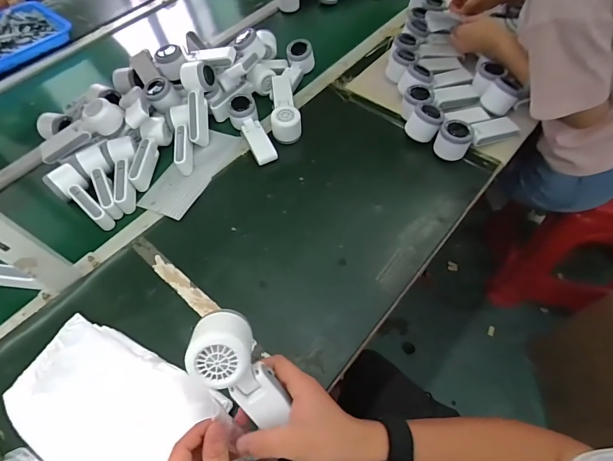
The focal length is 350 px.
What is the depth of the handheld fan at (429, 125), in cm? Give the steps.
Opposite edges: (407, 136), (482, 108)
Actual span ≈ 15.3 cm
Span in the image = √((482 − 407)² + (136 − 108)²) = 80 px
Distance from the camera = focal length × actual span ÷ span in the image = 350 × 15.3 ÷ 80 = 66.9 cm
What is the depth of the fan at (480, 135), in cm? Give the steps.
Opposite edges: (433, 150), (509, 117)
Actual span ≈ 15.4 cm
Span in the image = √((509 − 433)² + (150 − 117)²) = 83 px
Distance from the camera = focal length × actual span ÷ span in the image = 350 × 15.4 ÷ 83 = 64.9 cm
